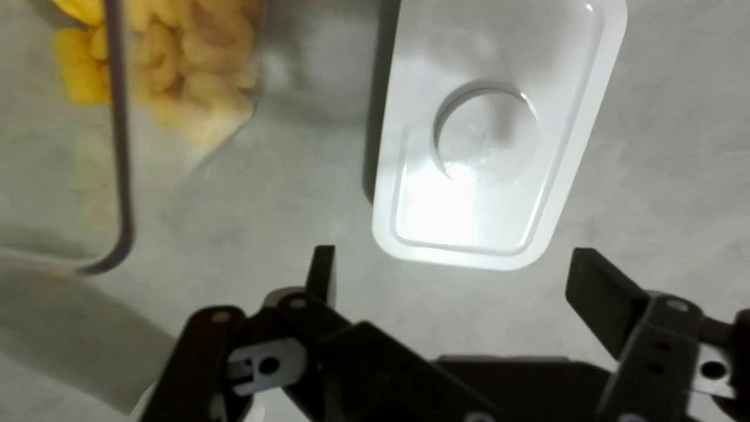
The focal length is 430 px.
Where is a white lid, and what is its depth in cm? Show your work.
Position in the image: (501, 68)
Edges: (385, 112), (588, 139)
Span in pixels = sqrt((588 - 385)**2 + (139 - 112)**2) = 205 px
Actual span ~ 12.3 cm
Depth = focal length * actual span / span in pixels = 430 * 12.3 / 205 = 25.8 cm
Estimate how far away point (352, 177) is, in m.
0.277
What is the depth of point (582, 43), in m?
0.233
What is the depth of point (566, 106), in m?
0.250
